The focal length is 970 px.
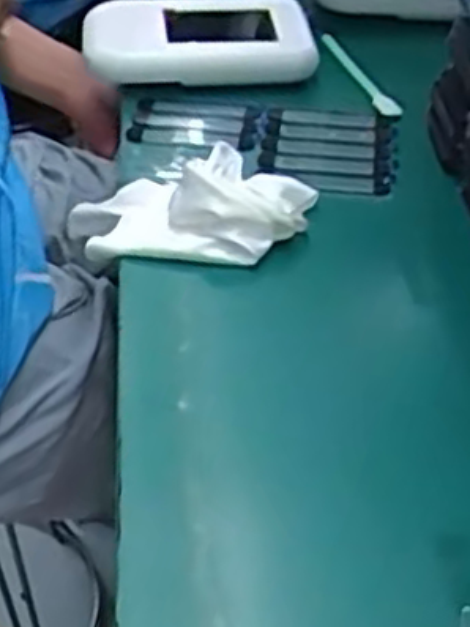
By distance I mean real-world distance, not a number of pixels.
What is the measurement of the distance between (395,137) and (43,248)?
316 mm

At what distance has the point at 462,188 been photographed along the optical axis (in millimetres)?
568

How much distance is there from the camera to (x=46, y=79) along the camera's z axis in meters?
0.90

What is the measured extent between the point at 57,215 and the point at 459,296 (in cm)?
40.7

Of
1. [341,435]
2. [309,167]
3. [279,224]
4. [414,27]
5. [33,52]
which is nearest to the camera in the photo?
[341,435]

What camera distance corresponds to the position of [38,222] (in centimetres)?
80.4

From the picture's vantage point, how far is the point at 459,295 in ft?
1.73

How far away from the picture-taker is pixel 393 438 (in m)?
0.48

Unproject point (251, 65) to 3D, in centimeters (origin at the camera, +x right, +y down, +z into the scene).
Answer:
(1.2, -16.6, 66.4)

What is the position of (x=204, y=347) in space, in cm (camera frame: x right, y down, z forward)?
(-1.5, 1.7, 47.6)

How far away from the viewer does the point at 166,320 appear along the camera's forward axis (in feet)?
1.61

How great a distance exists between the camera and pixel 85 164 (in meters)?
0.86

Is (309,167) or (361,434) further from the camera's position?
(309,167)

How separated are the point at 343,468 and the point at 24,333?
37.2 cm

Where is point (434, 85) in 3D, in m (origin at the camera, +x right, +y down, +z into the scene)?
(0.126, -0.144, 0.617)

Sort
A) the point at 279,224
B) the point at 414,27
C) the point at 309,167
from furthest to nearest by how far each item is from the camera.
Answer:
the point at 414,27, the point at 309,167, the point at 279,224

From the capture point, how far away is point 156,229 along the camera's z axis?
537 mm

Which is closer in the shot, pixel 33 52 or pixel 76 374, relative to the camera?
pixel 76 374

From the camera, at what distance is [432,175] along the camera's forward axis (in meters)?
0.58

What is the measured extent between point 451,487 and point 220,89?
1.064 ft

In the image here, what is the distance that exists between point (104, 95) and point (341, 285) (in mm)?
435

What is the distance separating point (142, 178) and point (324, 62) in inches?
7.39

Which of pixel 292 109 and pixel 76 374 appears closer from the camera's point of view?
pixel 292 109
